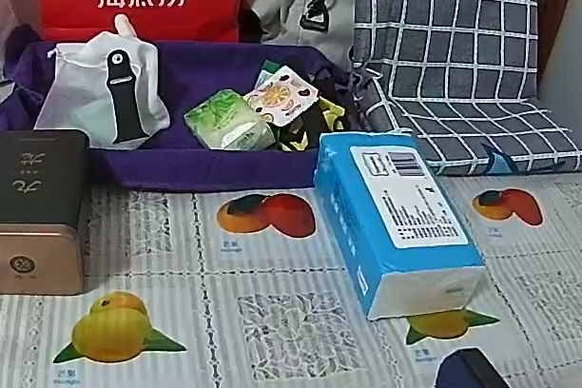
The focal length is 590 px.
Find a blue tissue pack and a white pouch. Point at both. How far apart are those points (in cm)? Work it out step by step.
Blue tissue pack: pixel (395, 223), depth: about 41.0 cm
White pouch: pixel (100, 95), depth: about 53.9 cm
Gap in the image plane: about 26.2 cm
Depth gap = 53.9 - 41.0 = 12.9 cm
Total distance = sqrt(gap in the image plane^2 + depth gap^2) = sqrt(26.2^2 + 12.9^2) = 29.2 cm
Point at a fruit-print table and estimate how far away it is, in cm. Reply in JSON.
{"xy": [176, 347], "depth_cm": 38.8}
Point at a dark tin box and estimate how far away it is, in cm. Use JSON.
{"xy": [29, 209], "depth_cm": 39.0}
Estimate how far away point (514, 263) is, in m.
0.467
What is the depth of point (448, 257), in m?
0.389
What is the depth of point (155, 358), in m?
0.378
